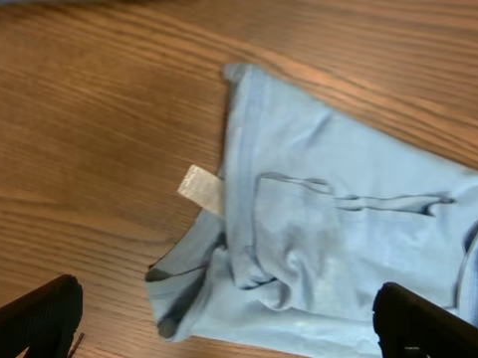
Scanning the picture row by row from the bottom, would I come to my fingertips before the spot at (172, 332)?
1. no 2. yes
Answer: 1
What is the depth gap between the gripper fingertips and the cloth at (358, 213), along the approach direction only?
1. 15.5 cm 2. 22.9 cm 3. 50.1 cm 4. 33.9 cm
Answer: 1
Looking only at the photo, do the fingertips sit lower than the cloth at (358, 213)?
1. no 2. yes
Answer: 2
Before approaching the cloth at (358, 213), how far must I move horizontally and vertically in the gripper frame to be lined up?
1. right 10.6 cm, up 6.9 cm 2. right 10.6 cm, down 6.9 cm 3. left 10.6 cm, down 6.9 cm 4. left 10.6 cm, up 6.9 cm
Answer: 2
